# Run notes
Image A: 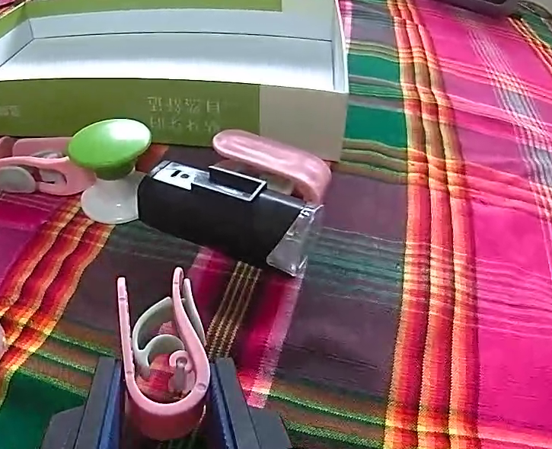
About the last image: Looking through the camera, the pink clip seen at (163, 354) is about twelve centimetres away.
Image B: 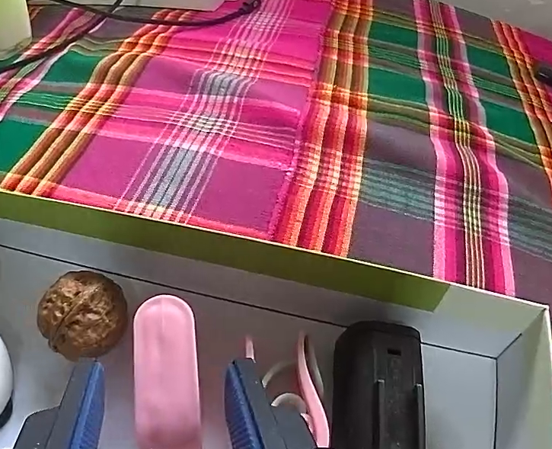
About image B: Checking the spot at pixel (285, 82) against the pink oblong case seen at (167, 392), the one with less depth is the pink oblong case seen at (167, 392).
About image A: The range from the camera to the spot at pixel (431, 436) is twelve centimetres.
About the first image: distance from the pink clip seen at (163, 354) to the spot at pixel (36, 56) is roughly twenty-eight centimetres
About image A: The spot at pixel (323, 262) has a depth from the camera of seventeen centimetres.
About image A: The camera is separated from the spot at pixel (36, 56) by thirty centimetres.
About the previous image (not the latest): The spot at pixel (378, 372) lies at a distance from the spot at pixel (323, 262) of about five centimetres.
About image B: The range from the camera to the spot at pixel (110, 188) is nineteen centimetres.
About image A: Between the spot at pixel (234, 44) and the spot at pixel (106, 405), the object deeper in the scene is the spot at pixel (234, 44).
